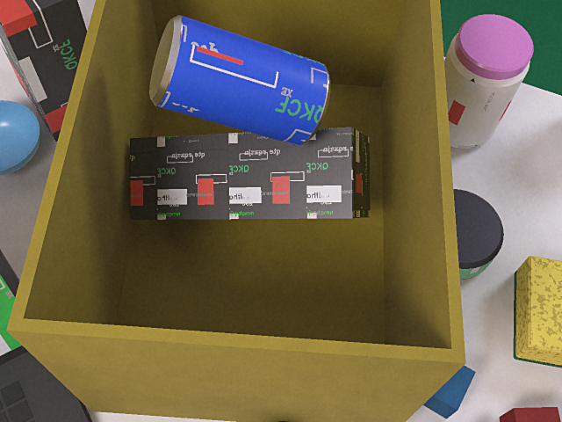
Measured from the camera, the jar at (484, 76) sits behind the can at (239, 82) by 14.7 cm.
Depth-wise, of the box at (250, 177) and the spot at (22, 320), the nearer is the spot at (22, 320).
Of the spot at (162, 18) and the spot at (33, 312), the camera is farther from the spot at (162, 18).
